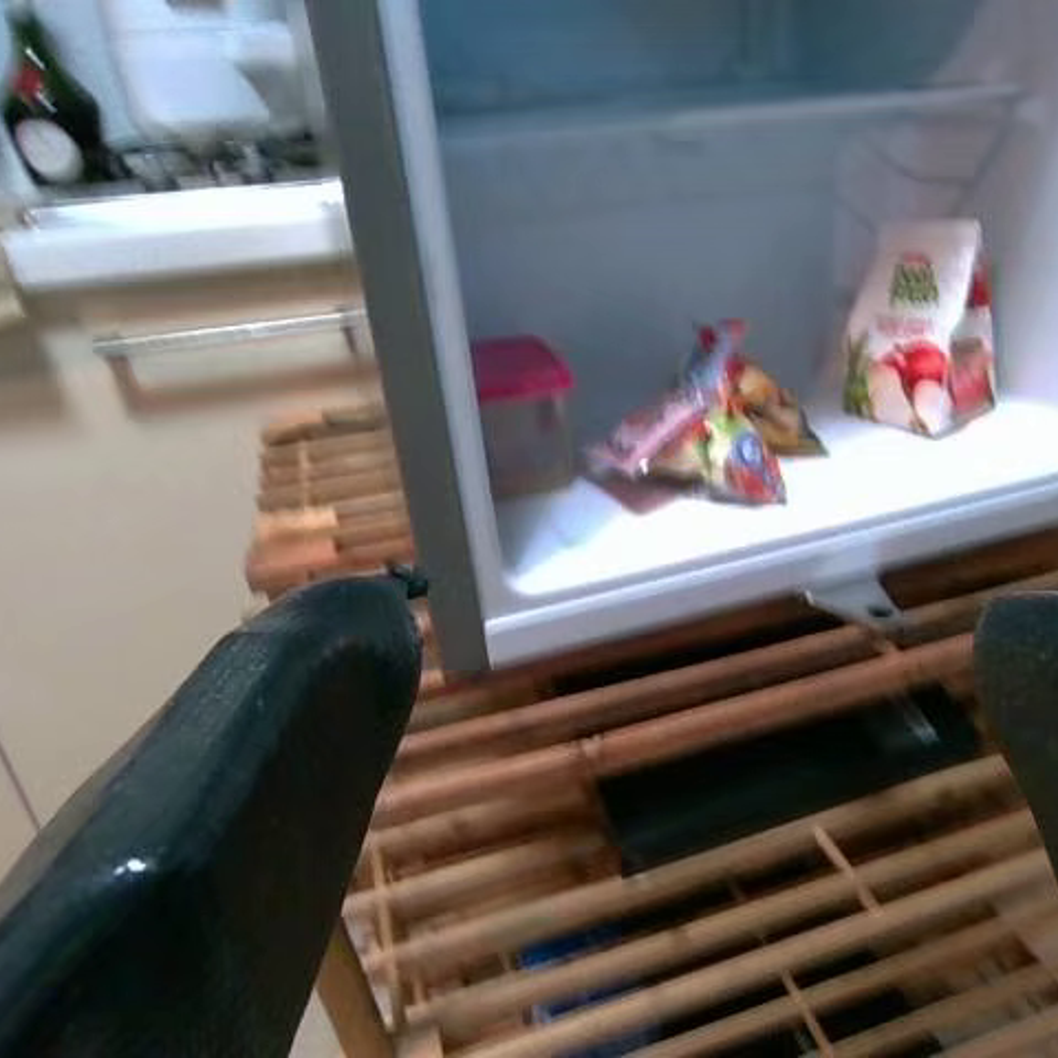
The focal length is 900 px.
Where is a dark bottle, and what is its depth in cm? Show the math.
Location: (51, 115)
Endpoints: (2, 118), (81, 83)
Size in pixels = √((81 − 2)² + (118 − 83)²) = 86 px
Actual size ≈ 9.0 cm
Distance = focal length × actual size / size in pixels = 900 × 9.0 / 86 = 94.2 cm
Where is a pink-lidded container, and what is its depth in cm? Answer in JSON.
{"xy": [521, 375], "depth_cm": 48.3}
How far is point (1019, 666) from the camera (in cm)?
9.4
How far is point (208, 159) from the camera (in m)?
0.895
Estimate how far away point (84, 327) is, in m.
0.692
